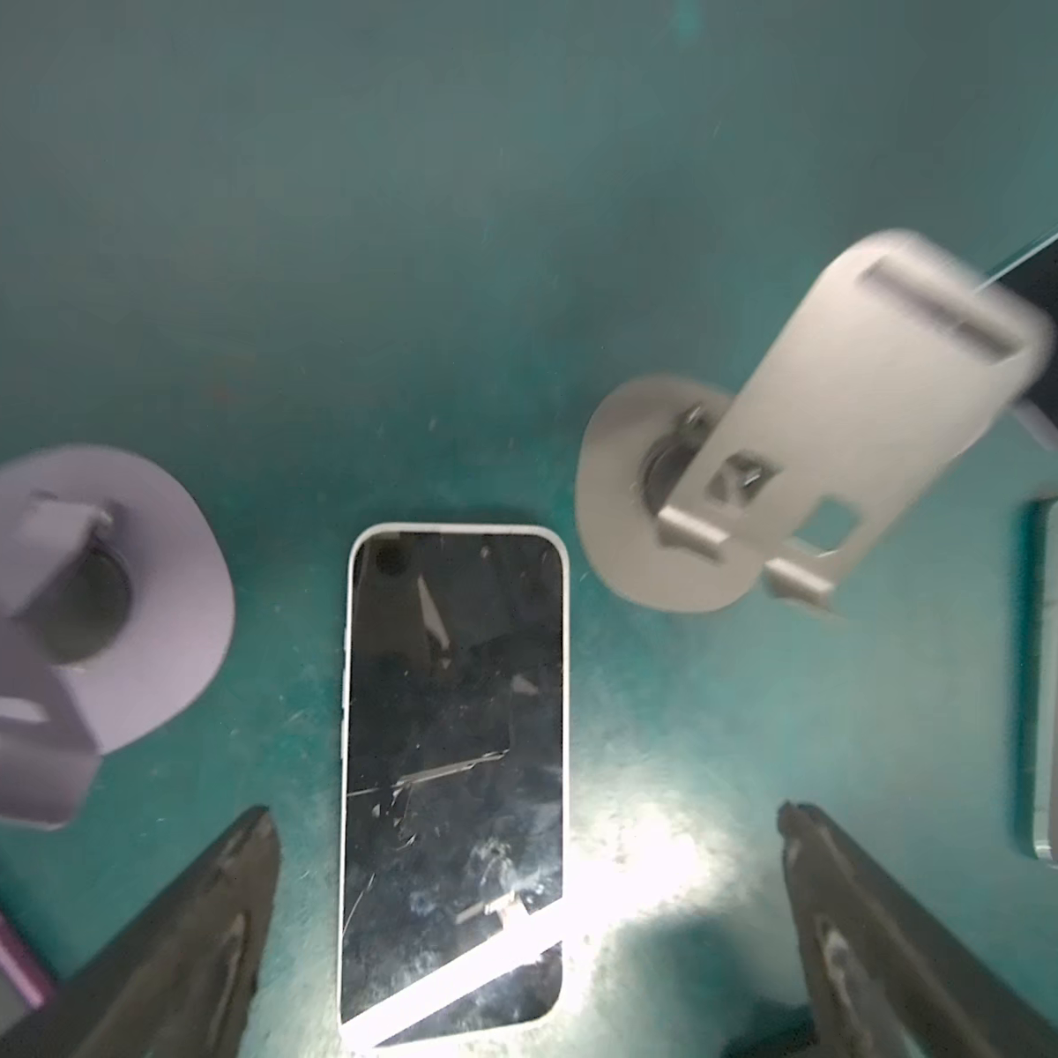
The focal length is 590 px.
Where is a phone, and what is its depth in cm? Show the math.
Location: (452, 846)
Opposite edges: (343, 786), (566, 790)
Size in pixels = √((566 − 343)² + (790 − 786)²) = 223 px
True size ≈ 7.3 cm
Distance = focal length × true size / size in pixels = 590 × 7.3 / 223 = 19.3 cm
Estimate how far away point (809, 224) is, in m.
0.254
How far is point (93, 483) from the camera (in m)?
0.178
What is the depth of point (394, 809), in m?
0.190
